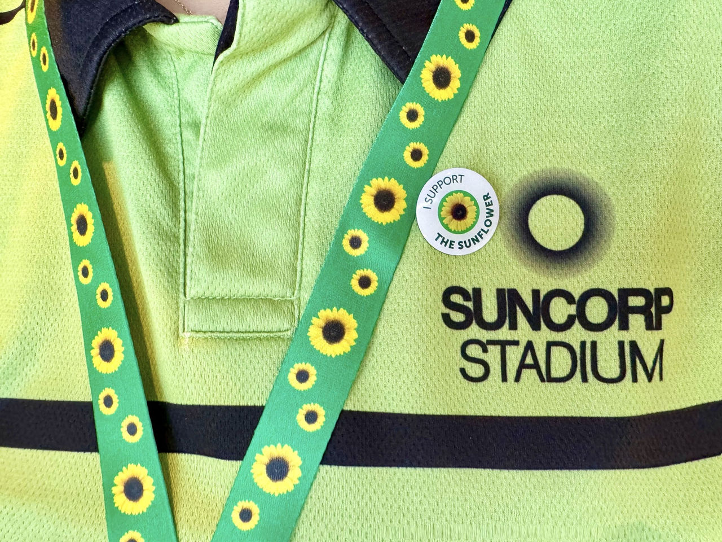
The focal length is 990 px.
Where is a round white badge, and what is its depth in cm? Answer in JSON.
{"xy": [457, 211], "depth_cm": 28.2}
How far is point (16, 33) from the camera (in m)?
0.32
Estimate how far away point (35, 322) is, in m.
0.30
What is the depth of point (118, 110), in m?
0.29
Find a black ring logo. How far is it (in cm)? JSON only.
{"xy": [577, 194], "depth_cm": 28.2}
